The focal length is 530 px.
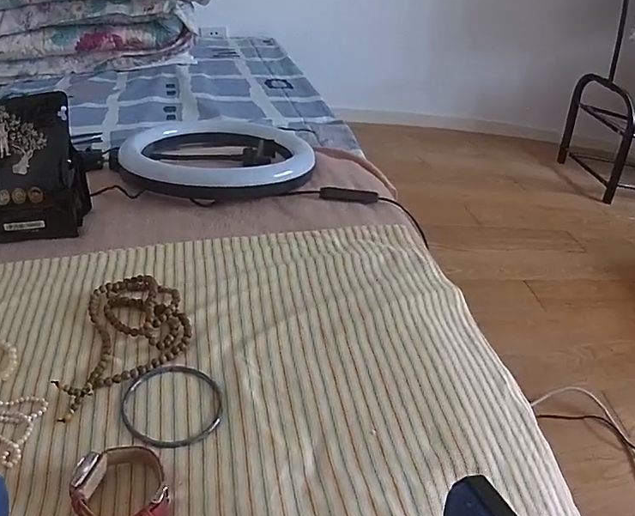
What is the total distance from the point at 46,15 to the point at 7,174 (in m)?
0.82

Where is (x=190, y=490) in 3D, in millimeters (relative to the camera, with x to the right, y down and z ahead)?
(-74, 139, 288)

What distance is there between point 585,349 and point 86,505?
0.99 metres

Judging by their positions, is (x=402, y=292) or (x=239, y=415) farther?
(x=402, y=292)

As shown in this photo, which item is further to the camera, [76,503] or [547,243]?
[547,243]

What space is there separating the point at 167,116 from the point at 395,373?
681 millimetres

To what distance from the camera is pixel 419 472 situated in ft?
1.05

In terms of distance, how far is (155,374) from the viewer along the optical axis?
1.185 ft

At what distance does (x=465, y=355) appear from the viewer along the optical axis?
0.43m

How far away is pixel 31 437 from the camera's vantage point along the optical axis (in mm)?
298

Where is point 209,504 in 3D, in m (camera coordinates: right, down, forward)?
(-0.060, 0.145, 0.282)

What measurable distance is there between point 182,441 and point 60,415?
9.0 cm

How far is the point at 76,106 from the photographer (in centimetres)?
92.9

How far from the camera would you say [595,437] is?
0.78 m

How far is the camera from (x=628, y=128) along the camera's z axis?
58.79 inches

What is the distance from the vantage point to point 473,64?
1857 millimetres

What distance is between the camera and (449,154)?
1.75 meters

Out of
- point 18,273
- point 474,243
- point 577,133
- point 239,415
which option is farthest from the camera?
point 577,133

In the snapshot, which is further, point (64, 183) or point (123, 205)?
point (123, 205)

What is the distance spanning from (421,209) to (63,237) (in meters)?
1.02

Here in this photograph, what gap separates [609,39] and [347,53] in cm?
116.9

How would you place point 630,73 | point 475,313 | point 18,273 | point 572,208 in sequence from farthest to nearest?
point 630,73, point 572,208, point 475,313, point 18,273

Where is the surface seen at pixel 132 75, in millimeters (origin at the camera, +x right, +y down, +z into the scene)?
(-417, -442, 1141)
